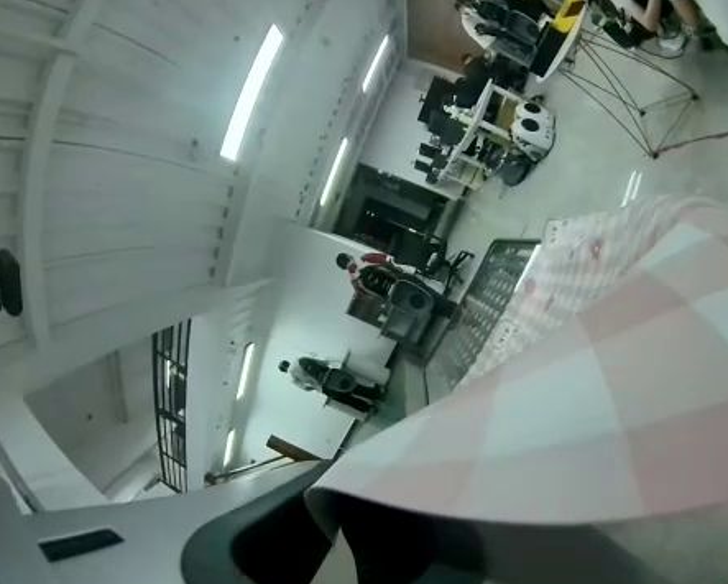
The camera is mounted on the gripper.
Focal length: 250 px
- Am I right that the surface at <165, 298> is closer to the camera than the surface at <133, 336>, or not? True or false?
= false
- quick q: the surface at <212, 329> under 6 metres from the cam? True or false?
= true
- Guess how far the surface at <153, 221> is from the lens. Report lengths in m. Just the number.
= 1.64
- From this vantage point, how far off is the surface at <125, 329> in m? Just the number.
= 1.42
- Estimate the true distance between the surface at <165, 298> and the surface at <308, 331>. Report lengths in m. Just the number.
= 2.24
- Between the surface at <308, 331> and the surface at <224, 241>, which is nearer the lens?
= surface at <224, 241>
